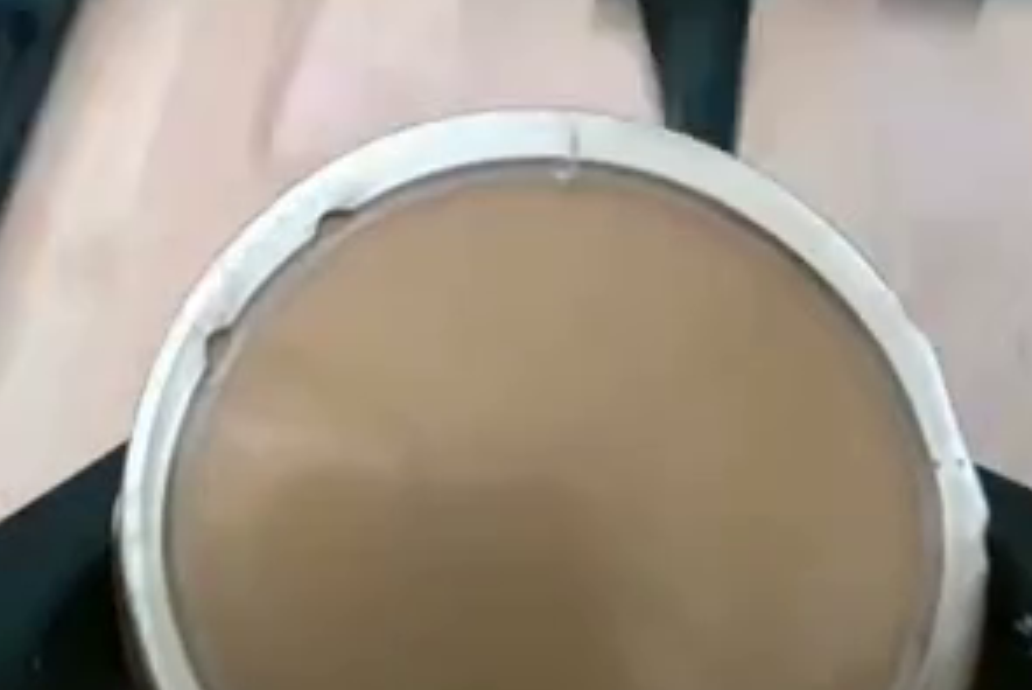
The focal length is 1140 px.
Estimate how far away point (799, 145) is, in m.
0.472
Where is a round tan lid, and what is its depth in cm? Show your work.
Pixel: (550, 506)
Edges: (124, 495), (977, 495)
Apparent span = 977 - 124 = 853 px
Physical span ≈ 6.0 cm
Distance = focal length · physical span / apparent span = 1140 · 6.0 / 853 = 8.0 cm
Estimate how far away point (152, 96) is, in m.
0.548
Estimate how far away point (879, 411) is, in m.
0.079
